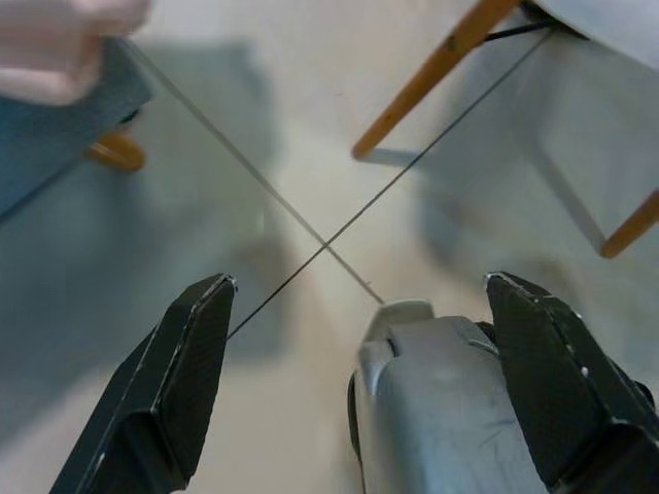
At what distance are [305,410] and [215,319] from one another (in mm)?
481

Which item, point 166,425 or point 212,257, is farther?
point 212,257

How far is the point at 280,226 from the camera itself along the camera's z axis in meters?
0.58

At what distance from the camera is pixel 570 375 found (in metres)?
0.07

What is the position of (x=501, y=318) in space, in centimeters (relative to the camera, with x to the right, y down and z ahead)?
(4.2, 1.8, 10.4)

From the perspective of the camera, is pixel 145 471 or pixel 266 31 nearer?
pixel 145 471

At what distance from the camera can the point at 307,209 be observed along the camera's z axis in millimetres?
588

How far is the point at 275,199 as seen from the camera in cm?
58.8

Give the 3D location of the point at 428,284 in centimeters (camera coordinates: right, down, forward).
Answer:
(13.2, 5.3, 57.5)

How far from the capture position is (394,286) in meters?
0.57

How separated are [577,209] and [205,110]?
55.7 centimetres

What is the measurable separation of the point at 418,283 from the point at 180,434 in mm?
522

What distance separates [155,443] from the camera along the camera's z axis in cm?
6.9

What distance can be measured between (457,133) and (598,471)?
0.60 meters

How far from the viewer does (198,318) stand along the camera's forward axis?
8.4 centimetres

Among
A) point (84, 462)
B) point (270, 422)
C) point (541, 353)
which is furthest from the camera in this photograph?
point (270, 422)

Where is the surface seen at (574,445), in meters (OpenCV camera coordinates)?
(0.042, 0.034, 0.072)

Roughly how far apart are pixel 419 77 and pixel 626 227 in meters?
0.36

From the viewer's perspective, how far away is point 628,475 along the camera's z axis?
0.07 m

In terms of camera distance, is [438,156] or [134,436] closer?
[134,436]

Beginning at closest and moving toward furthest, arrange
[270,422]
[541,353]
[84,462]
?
[84,462], [541,353], [270,422]

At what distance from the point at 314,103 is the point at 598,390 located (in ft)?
1.94

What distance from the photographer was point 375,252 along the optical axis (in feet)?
1.91
